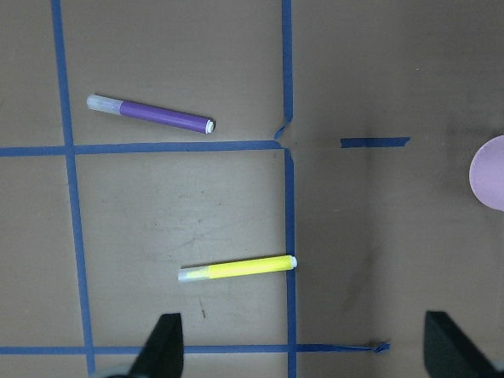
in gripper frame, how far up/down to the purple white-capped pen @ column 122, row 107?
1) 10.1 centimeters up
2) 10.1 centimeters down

1)

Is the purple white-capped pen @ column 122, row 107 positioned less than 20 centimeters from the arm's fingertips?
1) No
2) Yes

1)

